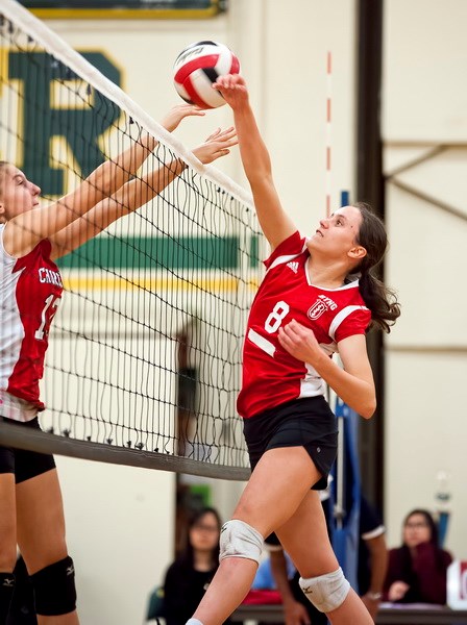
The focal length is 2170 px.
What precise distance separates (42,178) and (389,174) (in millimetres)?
3312

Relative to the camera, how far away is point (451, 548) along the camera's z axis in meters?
20.3

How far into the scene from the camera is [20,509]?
884 cm

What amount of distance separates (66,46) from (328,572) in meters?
2.38

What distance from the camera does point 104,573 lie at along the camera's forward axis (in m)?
19.8

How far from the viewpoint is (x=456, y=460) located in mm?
20631

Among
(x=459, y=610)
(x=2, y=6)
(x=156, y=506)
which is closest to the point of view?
(x=2, y=6)

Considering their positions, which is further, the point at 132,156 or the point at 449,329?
the point at 449,329

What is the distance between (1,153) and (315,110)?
9.99ft

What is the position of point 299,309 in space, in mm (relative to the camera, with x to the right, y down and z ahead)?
(271, -11, 8893)

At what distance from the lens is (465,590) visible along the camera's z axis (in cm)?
1614

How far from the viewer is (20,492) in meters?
8.79

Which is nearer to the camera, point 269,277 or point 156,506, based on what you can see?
point 269,277

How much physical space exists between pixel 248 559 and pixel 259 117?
12.8 m

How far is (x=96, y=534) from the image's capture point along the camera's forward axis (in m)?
19.8

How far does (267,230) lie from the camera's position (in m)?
9.24

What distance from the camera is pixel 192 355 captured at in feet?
68.4

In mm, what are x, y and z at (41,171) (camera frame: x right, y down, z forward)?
(-1822, -1338, 20603)

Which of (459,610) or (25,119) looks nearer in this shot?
(459,610)

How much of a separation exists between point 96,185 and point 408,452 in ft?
39.8

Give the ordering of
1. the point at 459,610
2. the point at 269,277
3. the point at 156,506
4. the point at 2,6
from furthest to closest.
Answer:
the point at 156,506
the point at 459,610
the point at 269,277
the point at 2,6

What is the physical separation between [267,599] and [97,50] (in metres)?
7.31

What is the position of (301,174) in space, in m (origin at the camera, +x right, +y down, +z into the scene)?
(0.65, -1.31, 20.66)
